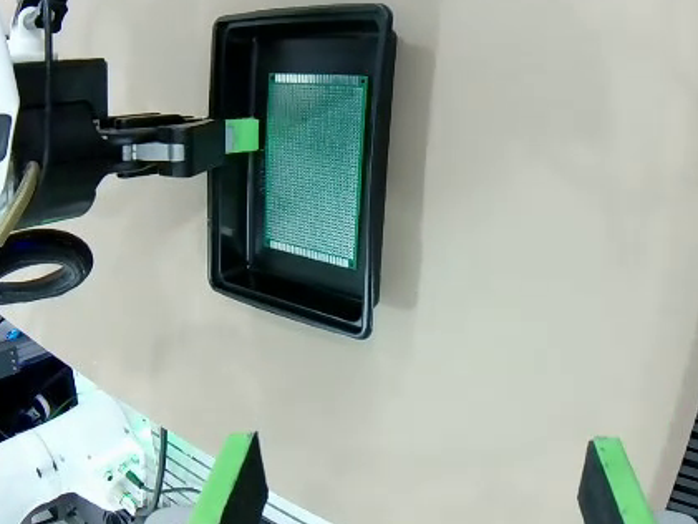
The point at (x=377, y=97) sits 30.6 cm from the camera.
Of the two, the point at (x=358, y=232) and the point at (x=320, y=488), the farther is the point at (x=320, y=488).
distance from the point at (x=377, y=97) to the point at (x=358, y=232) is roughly 9.1 cm
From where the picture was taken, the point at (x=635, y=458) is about 28.6 cm away.
